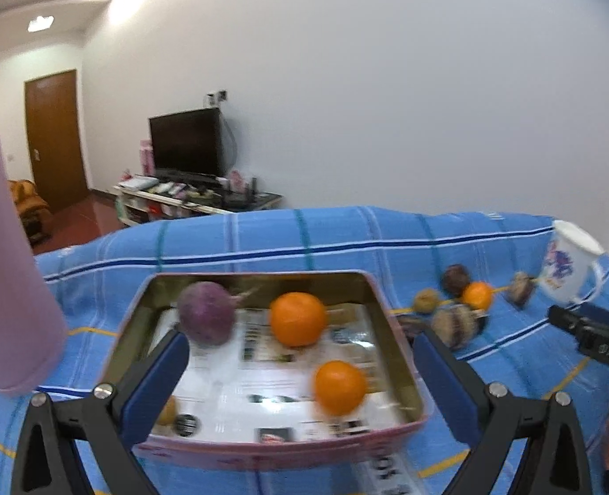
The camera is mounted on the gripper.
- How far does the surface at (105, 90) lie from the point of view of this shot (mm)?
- 2076mm.
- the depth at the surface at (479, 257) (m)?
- 0.309m.
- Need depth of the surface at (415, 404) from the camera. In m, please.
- 0.132m.
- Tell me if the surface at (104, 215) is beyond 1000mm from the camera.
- Yes.
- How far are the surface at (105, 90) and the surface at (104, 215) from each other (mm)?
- 1504mm.
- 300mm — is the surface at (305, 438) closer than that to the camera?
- Yes.
